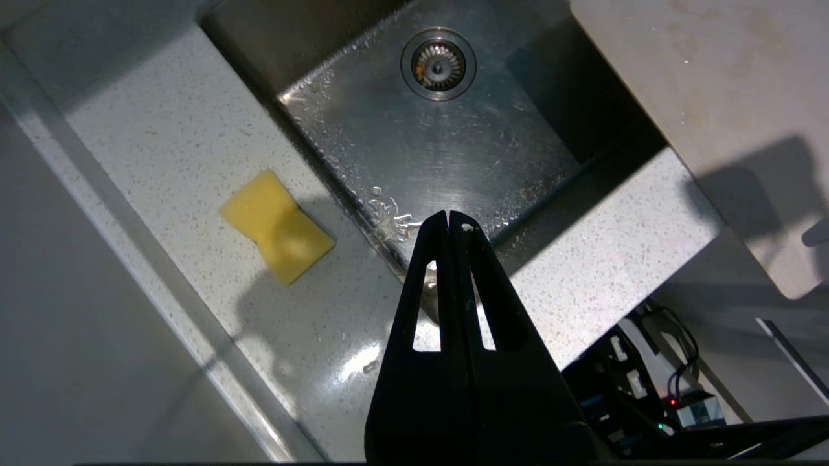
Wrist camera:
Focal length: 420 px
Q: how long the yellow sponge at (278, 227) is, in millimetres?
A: 97 mm
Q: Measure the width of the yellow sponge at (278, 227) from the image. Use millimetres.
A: 52 mm
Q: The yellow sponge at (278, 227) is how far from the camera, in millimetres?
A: 381 mm
